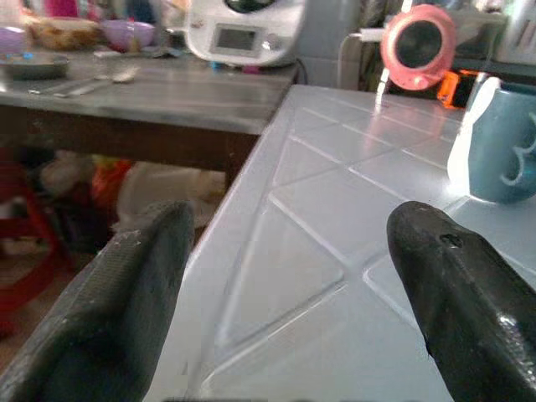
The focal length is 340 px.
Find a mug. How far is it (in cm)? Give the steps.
Location: (492, 159)
Opposite edges: (491, 77), (491, 201)
Size in the image = 201 - 77 = 124 px
Real size ≈ 9.8 cm
Distance = focal length · real size / size in the image = 340 · 9.8 / 124 = 26.9 cm
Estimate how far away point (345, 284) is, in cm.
18.6
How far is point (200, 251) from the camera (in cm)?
20.2
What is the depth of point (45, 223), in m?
0.978
